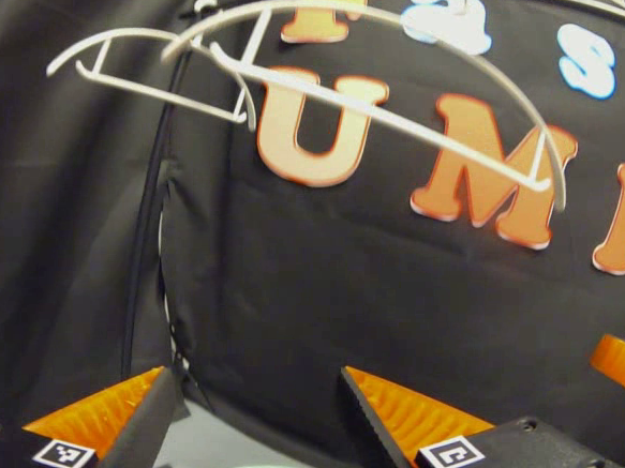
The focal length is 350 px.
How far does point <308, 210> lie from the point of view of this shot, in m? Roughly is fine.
0.82

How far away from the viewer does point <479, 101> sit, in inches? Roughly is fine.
26

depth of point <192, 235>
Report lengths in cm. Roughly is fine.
93

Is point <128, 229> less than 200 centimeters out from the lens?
Yes

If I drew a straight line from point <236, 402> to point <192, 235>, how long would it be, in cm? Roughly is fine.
62

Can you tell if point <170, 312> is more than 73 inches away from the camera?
No

